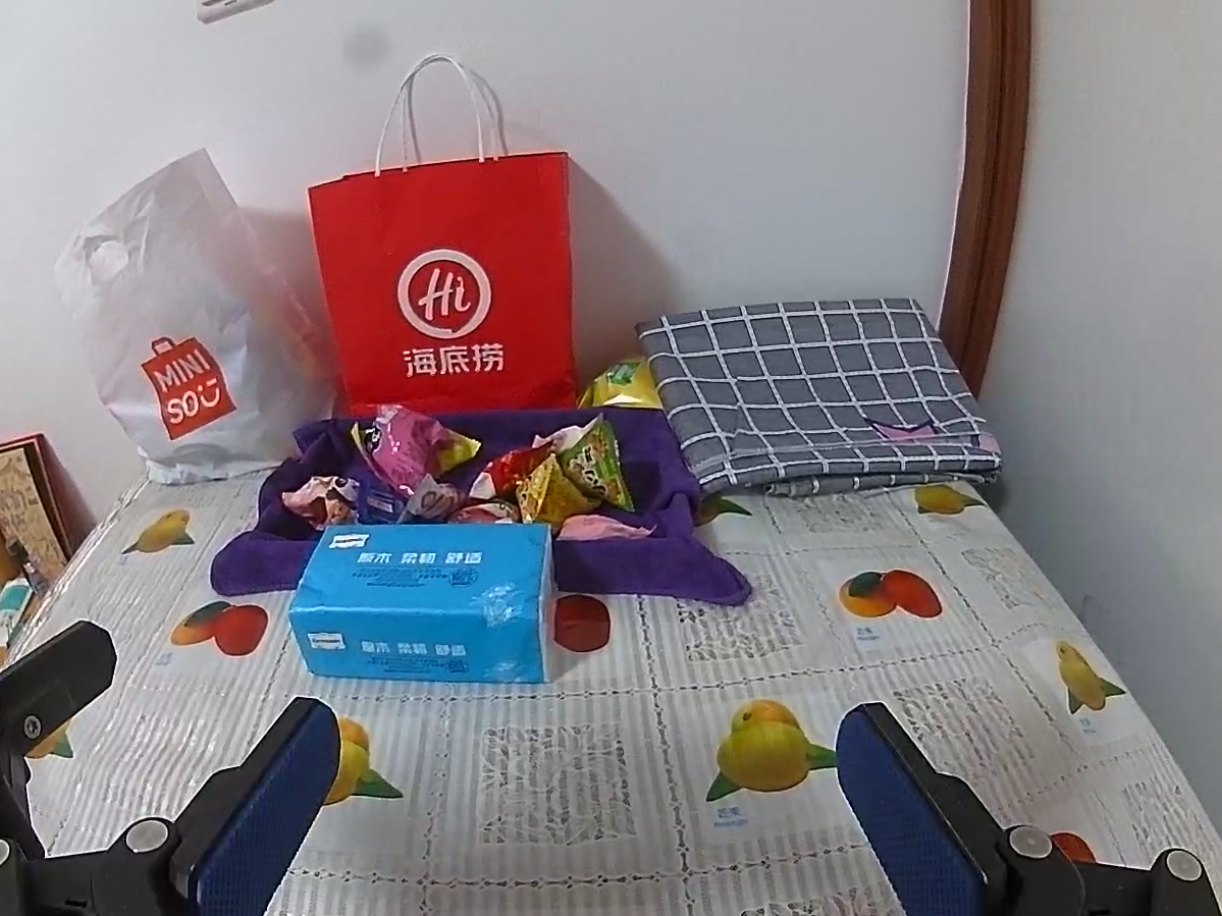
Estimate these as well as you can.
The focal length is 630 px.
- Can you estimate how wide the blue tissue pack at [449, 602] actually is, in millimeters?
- 99 millimeters
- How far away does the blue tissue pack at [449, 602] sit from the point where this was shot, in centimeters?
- 34.2 centimeters
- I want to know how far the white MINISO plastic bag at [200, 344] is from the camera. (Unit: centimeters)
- 48.1 centimeters
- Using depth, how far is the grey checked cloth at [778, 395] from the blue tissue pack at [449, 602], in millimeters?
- 391 millimeters
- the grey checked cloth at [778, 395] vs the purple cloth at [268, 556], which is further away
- the grey checked cloth
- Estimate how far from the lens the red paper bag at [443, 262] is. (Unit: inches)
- 19.7 inches
